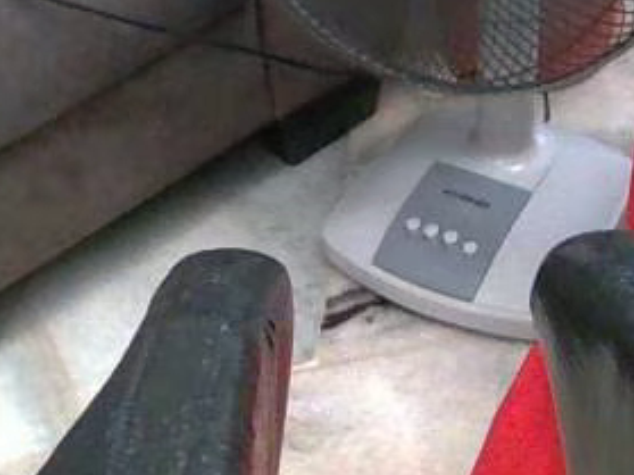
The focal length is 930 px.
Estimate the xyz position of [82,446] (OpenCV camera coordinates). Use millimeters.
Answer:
(-17, 15, 66)

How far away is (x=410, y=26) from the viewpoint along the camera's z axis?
53.8cm

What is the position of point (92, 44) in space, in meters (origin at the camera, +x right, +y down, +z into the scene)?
(-0.153, -0.132, 0.626)

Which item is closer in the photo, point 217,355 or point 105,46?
point 217,355

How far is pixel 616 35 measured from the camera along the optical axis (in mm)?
512

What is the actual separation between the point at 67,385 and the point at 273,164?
0.295 metres

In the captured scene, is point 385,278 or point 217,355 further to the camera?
point 385,278

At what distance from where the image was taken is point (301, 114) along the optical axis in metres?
0.867

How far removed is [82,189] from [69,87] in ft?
0.351

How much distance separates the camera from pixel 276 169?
35.61 inches

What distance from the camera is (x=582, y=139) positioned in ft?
2.635

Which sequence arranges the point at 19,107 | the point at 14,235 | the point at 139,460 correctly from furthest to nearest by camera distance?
the point at 14,235, the point at 19,107, the point at 139,460

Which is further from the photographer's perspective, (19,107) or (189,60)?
(189,60)

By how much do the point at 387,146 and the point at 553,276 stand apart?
816mm

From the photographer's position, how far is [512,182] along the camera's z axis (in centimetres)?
77.7

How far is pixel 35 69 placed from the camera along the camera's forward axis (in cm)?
60.8

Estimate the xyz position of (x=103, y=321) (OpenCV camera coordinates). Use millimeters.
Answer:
(-184, 72, 798)

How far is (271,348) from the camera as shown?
86mm

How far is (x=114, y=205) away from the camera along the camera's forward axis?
0.755m

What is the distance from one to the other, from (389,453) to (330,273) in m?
0.186

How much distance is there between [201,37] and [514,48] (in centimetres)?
25.2

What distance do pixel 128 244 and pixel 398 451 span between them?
13.16 inches

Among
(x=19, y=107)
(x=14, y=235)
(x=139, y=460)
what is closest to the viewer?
(x=139, y=460)
